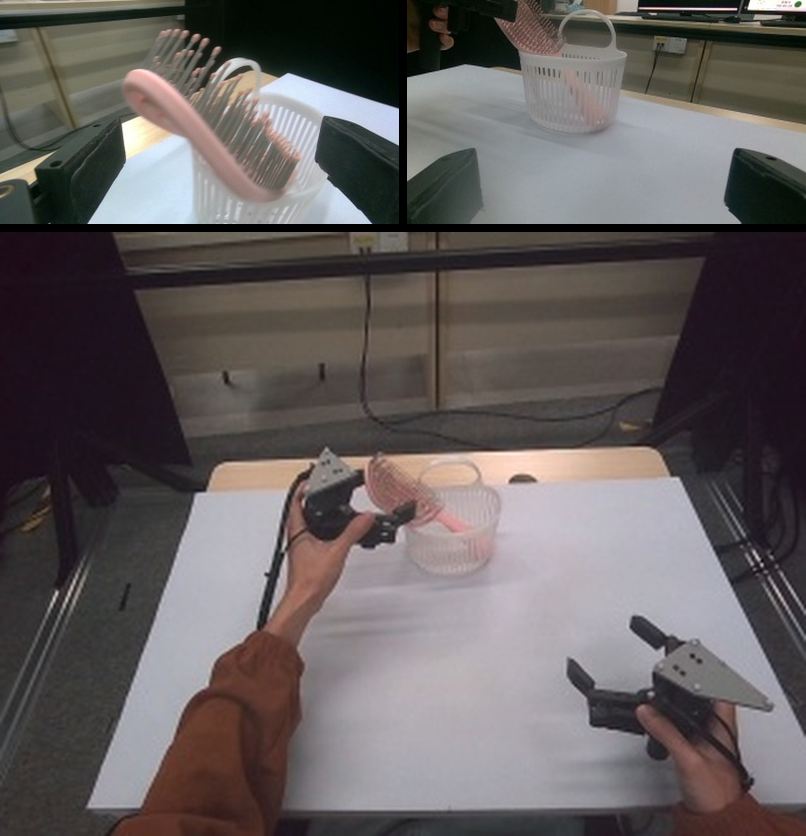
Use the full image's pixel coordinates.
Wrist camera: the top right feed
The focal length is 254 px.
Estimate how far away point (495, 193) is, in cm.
22.4
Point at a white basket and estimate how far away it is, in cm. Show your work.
Location: (572, 92)
Opposite edges: (524, 80), (624, 65)
Apparent size = √((624 − 524)² + (80 − 65)²) = 101 px
True size ≈ 12.6 cm
Distance = focal length × true size / apparent size = 254 × 12.6 / 101 = 31.7 cm
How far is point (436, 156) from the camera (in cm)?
27.2
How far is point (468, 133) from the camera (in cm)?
32.0
